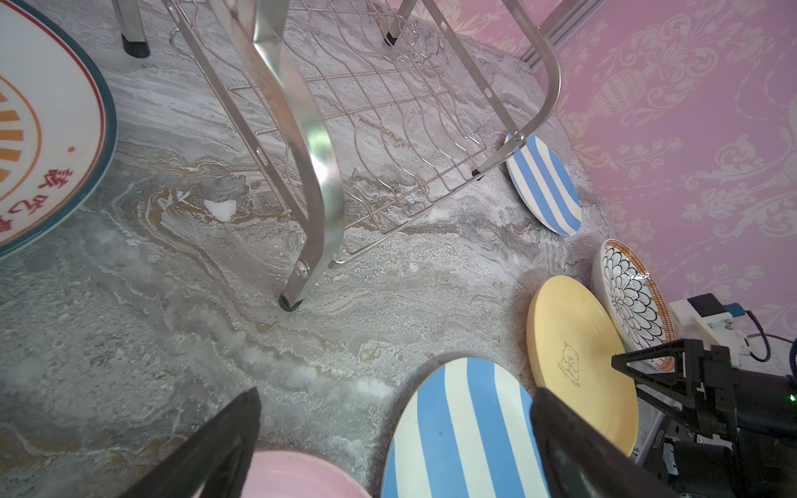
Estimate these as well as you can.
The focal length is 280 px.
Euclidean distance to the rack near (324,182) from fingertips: 0.079 meters
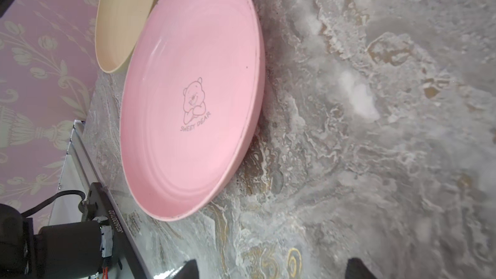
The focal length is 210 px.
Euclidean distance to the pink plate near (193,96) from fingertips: 0.165 meters
